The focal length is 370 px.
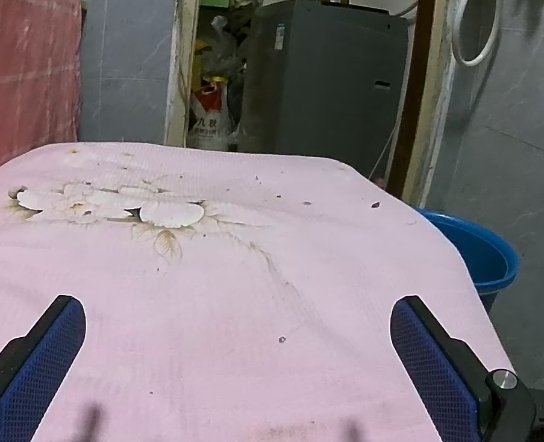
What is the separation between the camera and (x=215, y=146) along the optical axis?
174.6 centimetres

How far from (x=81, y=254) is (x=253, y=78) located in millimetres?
1429

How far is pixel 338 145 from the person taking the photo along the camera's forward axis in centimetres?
133.7

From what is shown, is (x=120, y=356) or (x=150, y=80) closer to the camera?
(x=120, y=356)

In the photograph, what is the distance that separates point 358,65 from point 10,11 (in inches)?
45.78

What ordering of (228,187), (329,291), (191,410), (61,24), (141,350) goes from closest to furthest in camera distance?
(191,410) → (141,350) → (329,291) → (228,187) → (61,24)

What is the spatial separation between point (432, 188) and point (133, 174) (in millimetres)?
947

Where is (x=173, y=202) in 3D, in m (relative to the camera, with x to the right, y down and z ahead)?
(-0.083, -0.016, 0.307)

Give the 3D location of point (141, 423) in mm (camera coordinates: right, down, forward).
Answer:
(-51, 84, 129)

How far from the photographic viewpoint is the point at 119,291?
0.632 feet

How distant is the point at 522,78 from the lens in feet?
2.471

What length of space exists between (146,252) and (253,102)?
54.29 inches

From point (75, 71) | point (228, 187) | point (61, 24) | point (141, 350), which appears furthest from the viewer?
point (75, 71)

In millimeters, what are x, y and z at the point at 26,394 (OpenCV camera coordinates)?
(-56, 43, 66)

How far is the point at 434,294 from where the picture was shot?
24.5 centimetres

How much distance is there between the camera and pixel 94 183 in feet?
1.071

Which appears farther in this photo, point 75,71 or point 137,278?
point 75,71

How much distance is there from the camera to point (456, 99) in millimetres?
948

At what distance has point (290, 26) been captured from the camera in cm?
110.7

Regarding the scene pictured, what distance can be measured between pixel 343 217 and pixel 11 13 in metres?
0.438

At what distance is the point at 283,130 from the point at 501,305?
0.899 meters

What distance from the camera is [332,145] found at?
4.364 feet

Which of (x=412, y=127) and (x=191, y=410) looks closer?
(x=191, y=410)
